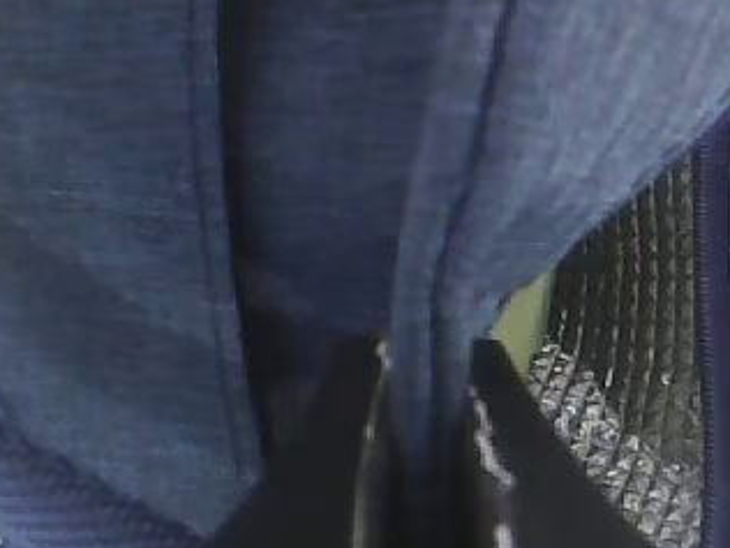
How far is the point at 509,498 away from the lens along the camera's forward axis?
0.088 m

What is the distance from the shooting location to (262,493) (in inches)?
3.52

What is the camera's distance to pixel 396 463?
0.105m

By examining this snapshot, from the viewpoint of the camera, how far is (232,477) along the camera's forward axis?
137mm

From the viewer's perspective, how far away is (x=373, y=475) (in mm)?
93
